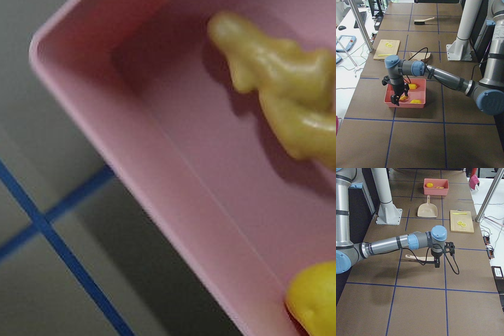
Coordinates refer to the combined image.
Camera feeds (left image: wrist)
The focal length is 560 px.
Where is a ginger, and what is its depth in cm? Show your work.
Position in the image: (308, 113)
Edge pixels: (271, 127), (335, 59)
Size in pixels = √((335 − 271)² + (127 − 59)²) = 93 px
Actual size ≈ 5.2 cm
Depth = focal length × actual size / size in pixels = 560 × 5.2 / 93 = 31.3 cm
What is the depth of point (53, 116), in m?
0.393
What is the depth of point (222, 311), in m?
0.395
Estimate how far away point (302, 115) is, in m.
0.326
